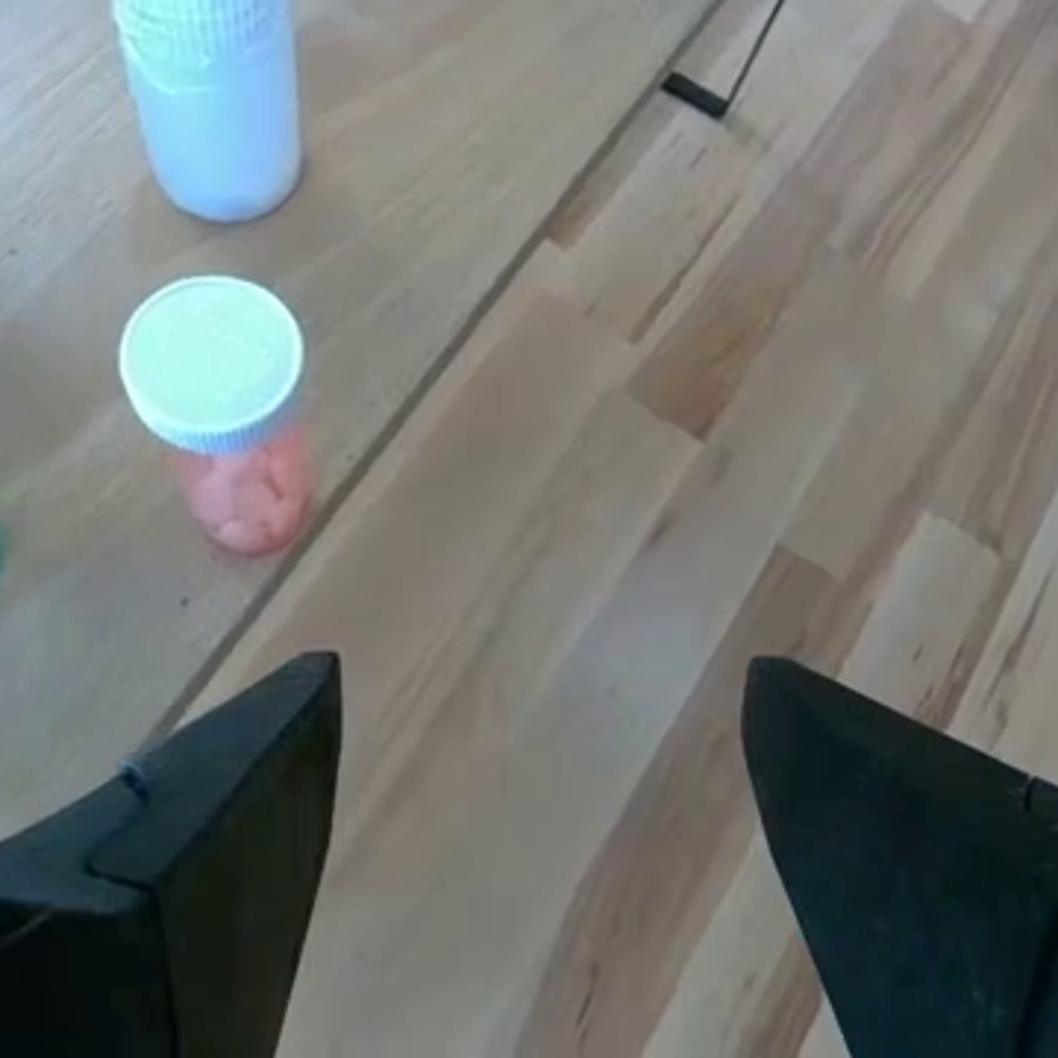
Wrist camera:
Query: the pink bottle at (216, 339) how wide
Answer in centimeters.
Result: That'd be about 2.1 cm.
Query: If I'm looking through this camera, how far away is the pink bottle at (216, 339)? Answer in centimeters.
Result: Somewhere near 14.0 cm.
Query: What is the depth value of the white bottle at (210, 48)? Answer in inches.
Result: That's 6.9 in.
